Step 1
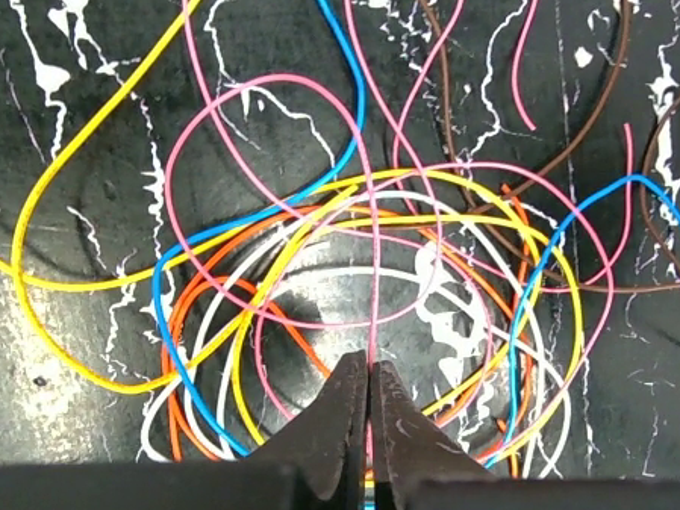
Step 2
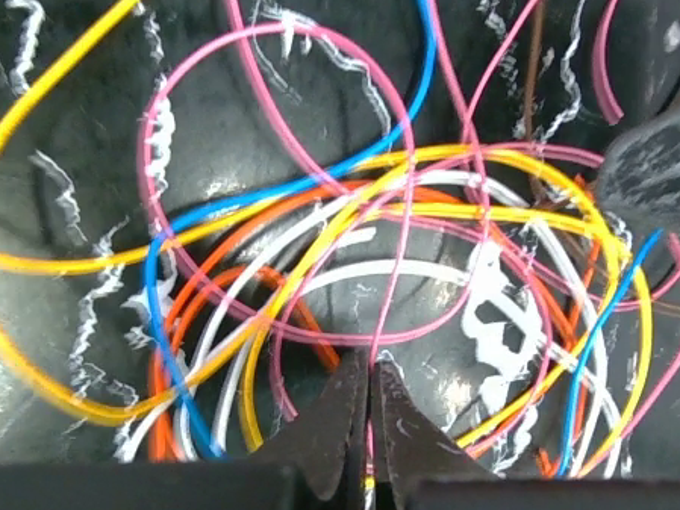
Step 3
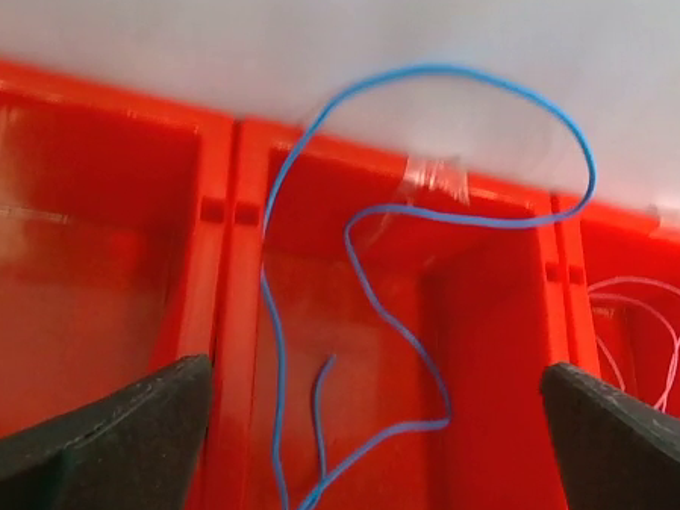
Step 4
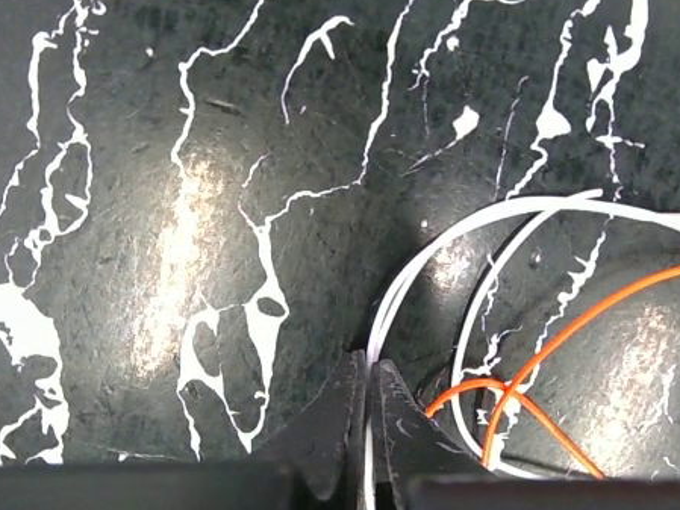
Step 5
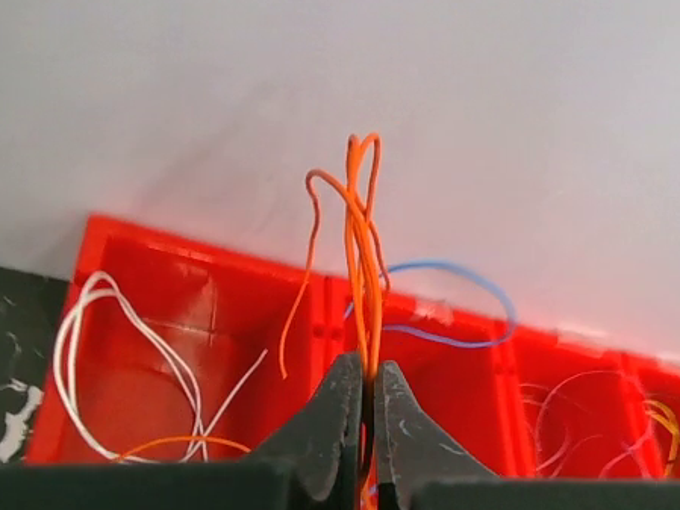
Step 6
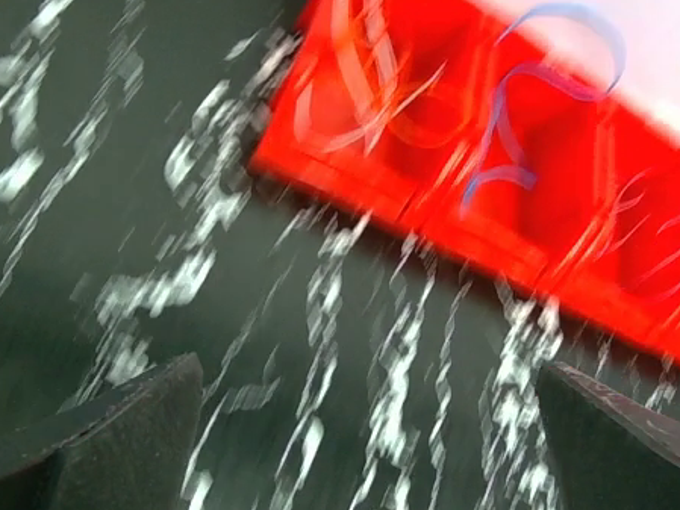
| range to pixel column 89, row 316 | 32.7 cm |
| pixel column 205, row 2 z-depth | 43.2 cm |
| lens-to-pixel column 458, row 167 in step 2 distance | 15.3 cm |
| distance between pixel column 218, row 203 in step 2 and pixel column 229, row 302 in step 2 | 2.3 cm |
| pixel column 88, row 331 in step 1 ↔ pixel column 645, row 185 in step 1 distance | 19.7 cm |
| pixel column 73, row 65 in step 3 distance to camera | 17.4 cm |
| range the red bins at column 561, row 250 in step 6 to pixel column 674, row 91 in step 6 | 17.3 cm |
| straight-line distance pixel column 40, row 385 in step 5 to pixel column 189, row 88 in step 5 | 17.9 cm |
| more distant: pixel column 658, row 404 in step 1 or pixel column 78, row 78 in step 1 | pixel column 658, row 404 in step 1 |
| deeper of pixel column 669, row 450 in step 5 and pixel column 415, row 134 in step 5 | pixel column 669, row 450 in step 5 |
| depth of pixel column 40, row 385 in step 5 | 30.2 cm |
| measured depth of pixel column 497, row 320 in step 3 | 22.6 cm |
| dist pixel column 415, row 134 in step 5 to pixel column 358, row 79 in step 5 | 3.5 cm |
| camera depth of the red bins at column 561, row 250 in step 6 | 43.6 cm |
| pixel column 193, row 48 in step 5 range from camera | 20.5 cm |
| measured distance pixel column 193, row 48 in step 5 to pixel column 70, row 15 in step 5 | 3.7 cm |
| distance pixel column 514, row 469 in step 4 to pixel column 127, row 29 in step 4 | 14.6 cm |
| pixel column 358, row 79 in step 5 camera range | 21.4 cm |
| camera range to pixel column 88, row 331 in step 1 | 17.5 cm |
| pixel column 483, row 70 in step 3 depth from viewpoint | 16.9 cm |
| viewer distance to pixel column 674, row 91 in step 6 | 47.3 cm |
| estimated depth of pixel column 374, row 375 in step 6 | 38.9 cm |
